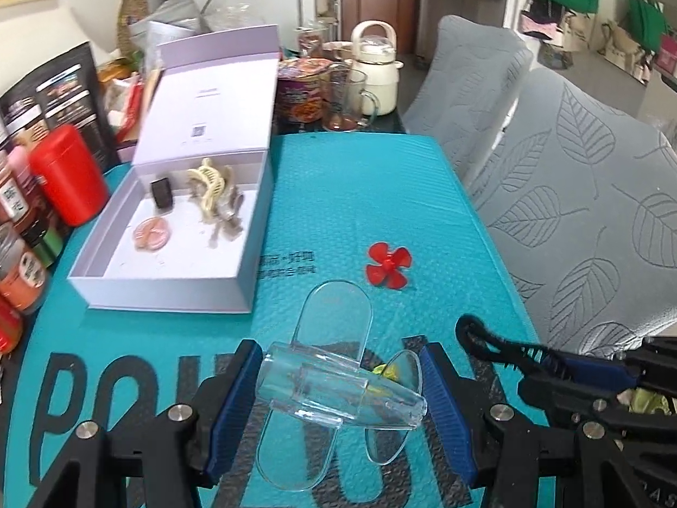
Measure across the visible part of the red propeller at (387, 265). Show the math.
Physical size ≈ 4.2 cm
Edges: (383, 286), (391, 250)
Apparent size = sqrt((391 - 383)^2 + (286 - 250)^2) = 37 px
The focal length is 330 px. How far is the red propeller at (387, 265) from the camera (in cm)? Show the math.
Depth = focal length * physical size / apparent size = 330 * 4.2 / 37 = 37.5 cm
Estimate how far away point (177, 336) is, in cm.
31.6
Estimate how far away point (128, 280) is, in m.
0.30
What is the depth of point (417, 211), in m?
0.44
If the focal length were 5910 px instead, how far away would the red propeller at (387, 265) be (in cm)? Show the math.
Depth = focal length * physical size / apparent size = 5910 * 4.2 / 37 = 670.9 cm
